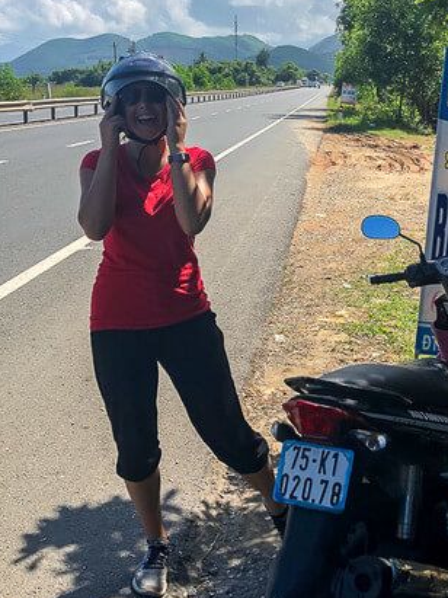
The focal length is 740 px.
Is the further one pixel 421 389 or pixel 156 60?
pixel 156 60

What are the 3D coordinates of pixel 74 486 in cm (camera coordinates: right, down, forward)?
(-69, 87, 368)

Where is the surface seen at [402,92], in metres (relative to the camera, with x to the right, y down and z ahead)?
(7.77, -9.02, 31.28)

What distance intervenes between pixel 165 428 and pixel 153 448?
1373 millimetres

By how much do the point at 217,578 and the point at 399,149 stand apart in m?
20.2

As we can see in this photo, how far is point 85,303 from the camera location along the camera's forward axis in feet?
20.7

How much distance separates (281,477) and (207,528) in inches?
48.9

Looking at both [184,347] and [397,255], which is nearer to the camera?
[184,347]

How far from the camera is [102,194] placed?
270 cm

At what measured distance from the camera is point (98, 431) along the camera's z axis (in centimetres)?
420

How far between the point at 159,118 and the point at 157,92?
10cm

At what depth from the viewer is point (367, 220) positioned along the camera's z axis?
3258mm

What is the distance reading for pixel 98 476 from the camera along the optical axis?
3.78m

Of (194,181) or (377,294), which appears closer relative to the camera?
(194,181)

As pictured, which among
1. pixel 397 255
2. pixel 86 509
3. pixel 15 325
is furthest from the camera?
pixel 397 255

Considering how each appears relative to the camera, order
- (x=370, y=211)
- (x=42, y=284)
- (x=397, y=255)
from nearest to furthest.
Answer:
(x=42, y=284)
(x=397, y=255)
(x=370, y=211)

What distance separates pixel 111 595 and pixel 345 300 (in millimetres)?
4073

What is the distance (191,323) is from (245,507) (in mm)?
1102

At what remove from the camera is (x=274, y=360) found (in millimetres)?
5251

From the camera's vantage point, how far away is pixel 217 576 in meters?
3.06

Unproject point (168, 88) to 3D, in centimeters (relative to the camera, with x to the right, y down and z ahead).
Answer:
(-21, -80, 279)

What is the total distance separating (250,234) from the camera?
30.6 feet

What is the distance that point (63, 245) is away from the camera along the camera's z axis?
27.2ft
